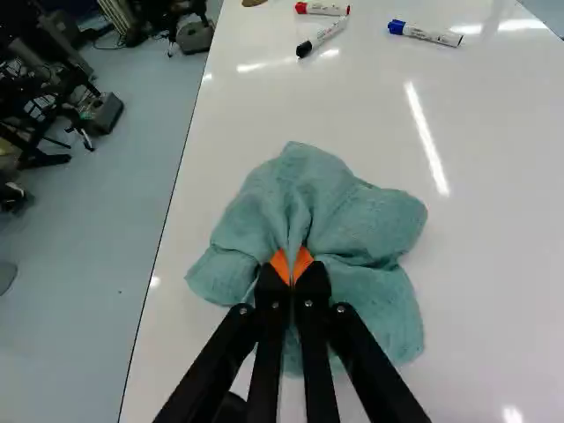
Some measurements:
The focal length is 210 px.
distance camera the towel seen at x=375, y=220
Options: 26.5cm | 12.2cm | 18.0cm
18.0cm
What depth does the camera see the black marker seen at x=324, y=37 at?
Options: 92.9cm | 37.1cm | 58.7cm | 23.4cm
37.1cm
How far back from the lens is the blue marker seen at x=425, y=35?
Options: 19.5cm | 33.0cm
33.0cm
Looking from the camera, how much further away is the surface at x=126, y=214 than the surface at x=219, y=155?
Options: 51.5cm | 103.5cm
103.5cm
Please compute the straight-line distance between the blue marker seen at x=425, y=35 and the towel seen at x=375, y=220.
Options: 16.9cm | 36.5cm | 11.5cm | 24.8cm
36.5cm
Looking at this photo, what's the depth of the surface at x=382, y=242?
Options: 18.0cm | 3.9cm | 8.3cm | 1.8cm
18.0cm
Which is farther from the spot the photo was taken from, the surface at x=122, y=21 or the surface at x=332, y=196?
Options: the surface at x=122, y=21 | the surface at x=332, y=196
the surface at x=122, y=21
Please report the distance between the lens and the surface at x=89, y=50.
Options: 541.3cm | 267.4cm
267.4cm
